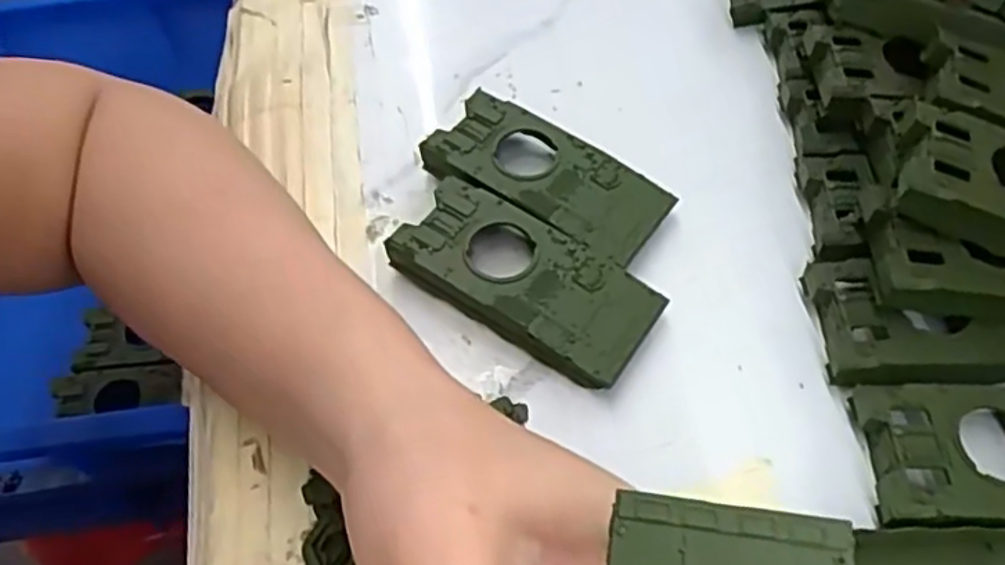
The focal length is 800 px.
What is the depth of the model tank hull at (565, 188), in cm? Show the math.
Endpoints: (434, 131), (652, 234)
Actual size ~ 10.4 cm
Apparent size = sqrt((652 - 434)**2 + (234 - 131)**2) = 241 px
Depth = focal length * actual size / apparent size = 800 * 10.4 / 241 = 34.5 cm
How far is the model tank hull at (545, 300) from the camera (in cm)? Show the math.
Endpoints: (400, 226), (627, 363)
Actual size ~ 10.5 cm
Apparent size = sqrt((627 - 400)**2 + (363 - 226)**2) = 265 px
Depth = focal length * actual size / apparent size = 800 * 10.5 / 265 = 31.7 cm
